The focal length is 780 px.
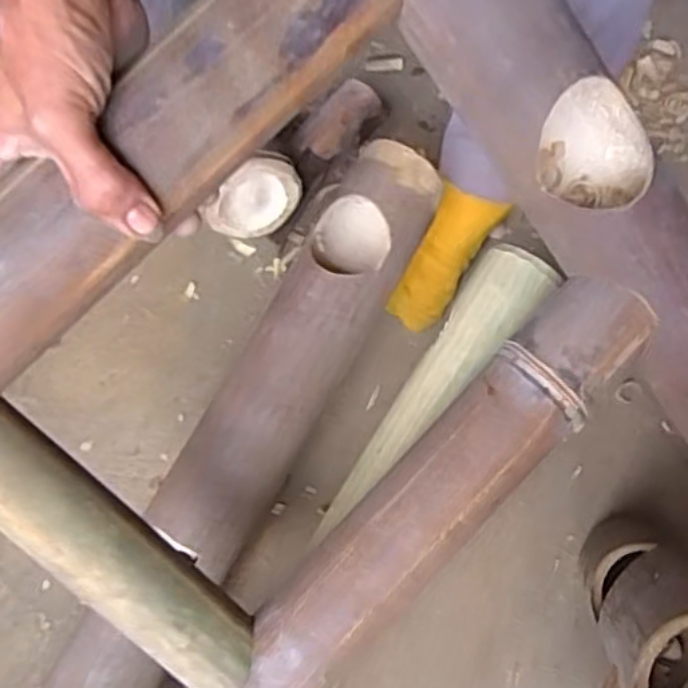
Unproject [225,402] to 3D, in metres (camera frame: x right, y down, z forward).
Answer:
(-0.076, 0.042, 0.535)

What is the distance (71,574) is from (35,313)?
0.119 m

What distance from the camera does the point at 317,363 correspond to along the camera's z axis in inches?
20.99

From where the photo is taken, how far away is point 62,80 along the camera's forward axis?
13.18 inches

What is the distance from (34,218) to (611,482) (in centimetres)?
43.9

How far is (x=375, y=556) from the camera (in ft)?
1.286

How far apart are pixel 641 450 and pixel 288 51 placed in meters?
0.399

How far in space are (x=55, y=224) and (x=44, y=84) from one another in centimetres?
5.2

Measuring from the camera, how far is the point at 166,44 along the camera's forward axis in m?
0.363

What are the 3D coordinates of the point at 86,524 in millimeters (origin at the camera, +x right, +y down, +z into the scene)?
(-117, 85, 367)

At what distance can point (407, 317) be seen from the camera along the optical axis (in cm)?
64.9

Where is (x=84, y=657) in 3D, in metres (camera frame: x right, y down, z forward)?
(-0.163, 0.201, 0.491)

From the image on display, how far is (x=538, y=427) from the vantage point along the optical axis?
1.322ft

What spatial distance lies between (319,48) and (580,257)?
16.4 centimetres

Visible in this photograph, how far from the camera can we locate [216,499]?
1.681 ft

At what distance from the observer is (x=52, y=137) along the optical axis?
13.06 inches

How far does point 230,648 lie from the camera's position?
0.382 m

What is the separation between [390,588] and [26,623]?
35.0 cm
